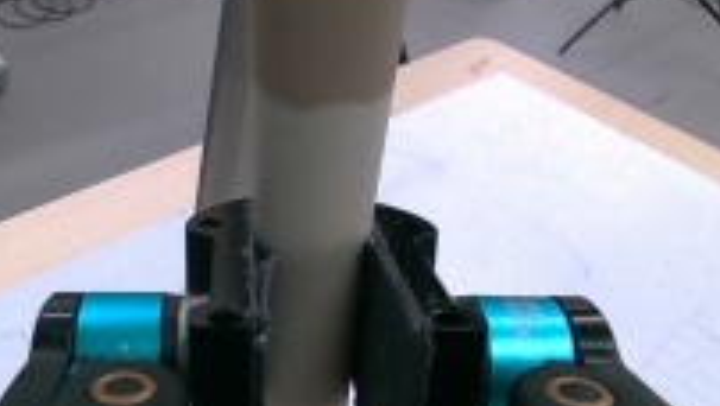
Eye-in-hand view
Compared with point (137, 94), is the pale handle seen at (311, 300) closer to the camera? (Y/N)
Y

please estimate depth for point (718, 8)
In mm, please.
Close to 3055 millimetres.

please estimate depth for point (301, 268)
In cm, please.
Approximately 9.5 centimetres.

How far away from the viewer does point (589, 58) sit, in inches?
Maybe 102.9 inches.

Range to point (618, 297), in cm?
Somewhere near 53.7 centimetres.

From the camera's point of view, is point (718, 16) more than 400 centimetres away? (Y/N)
N

